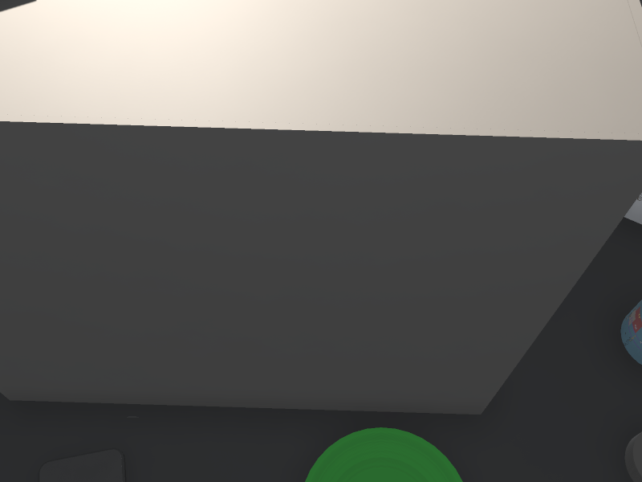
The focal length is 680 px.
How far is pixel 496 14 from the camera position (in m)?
0.35

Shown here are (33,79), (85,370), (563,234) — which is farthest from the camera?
(85,370)

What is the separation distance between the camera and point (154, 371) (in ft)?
1.91

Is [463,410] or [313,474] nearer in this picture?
[313,474]

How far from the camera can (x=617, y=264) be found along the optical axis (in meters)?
0.75

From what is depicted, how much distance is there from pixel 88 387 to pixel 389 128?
43.9 cm

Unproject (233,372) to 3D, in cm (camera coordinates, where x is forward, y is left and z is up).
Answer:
(57.7, 7.4, -11.2)

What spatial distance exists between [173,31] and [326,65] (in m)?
0.08

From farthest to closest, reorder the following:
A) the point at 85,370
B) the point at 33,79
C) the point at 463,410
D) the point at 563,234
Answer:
the point at 463,410 → the point at 85,370 → the point at 563,234 → the point at 33,79

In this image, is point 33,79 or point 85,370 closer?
point 33,79

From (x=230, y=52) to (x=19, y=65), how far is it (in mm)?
101

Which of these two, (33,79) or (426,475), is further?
(426,475)

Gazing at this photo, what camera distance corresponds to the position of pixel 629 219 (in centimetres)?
78.0

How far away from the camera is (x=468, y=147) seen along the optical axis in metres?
0.31

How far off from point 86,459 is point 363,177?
440mm

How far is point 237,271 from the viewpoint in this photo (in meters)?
0.42

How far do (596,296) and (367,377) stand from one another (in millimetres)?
302

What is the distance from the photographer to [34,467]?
62.8cm

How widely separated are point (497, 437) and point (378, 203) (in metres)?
0.39

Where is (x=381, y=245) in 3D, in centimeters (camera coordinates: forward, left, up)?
(39.1, -3.5, -0.3)

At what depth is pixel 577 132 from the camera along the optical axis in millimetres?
309

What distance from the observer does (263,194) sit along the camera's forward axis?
1.152 feet

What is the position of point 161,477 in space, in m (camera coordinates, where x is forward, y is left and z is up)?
(0.625, 0.147, -0.218)
